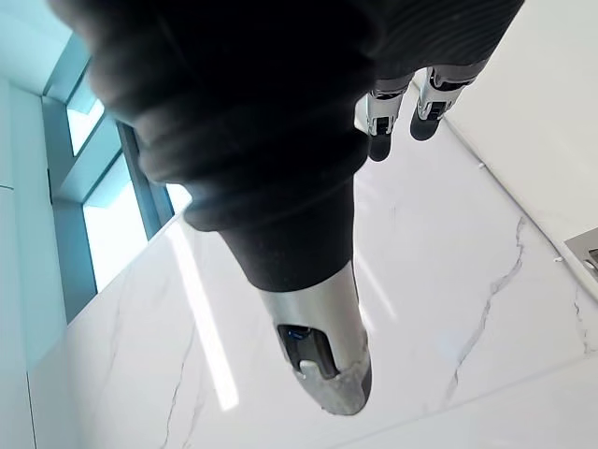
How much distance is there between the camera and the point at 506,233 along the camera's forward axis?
0.539 meters

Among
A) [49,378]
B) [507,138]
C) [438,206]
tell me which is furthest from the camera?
[49,378]

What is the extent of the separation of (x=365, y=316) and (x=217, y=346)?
40.2 cm

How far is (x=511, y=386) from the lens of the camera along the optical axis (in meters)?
0.504

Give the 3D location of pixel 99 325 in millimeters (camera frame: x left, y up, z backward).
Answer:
(687, -314, -1006)

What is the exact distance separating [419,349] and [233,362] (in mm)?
447

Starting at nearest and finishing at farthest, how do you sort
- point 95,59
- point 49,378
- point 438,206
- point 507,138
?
point 95,59
point 507,138
point 438,206
point 49,378

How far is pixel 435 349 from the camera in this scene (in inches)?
22.34

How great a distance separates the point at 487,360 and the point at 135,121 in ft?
2.185

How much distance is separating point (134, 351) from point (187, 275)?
30.7 cm

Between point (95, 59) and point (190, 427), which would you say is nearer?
point (95, 59)

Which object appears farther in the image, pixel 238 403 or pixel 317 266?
pixel 238 403

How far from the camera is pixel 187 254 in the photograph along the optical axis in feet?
2.889

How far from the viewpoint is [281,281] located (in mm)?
66

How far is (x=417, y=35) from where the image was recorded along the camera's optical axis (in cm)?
7.5

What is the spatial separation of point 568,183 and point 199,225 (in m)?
0.527

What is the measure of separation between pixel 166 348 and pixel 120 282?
0.332 meters

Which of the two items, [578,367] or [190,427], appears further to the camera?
[190,427]

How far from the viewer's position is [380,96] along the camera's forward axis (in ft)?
0.458

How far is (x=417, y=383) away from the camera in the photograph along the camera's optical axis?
0.571 meters

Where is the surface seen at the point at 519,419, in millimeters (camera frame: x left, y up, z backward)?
(-401, -321, -491)

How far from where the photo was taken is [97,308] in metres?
1.033

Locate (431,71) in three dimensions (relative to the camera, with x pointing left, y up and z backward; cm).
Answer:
(-6.2, 7.4, -12.5)
